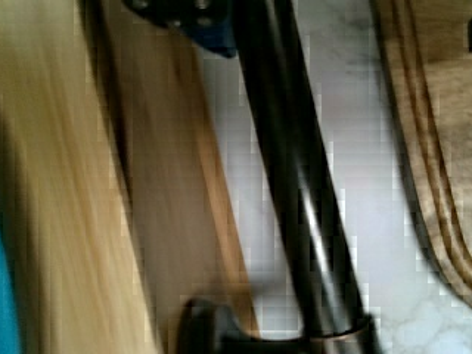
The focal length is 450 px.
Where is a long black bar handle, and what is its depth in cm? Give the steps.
Location: (335, 317)
Opposite edges: (270, 185), (327, 171)
Size in pixels = sqrt((327 - 270)^2 + (185 - 171)^2) = 59 px
Physical size ≈ 1.9 cm
Depth = focal length * physical size / size in pixels = 450 * 1.9 / 59 = 14.5 cm
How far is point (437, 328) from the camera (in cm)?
22.9
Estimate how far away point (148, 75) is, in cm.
15.7
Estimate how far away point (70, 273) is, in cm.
11.4
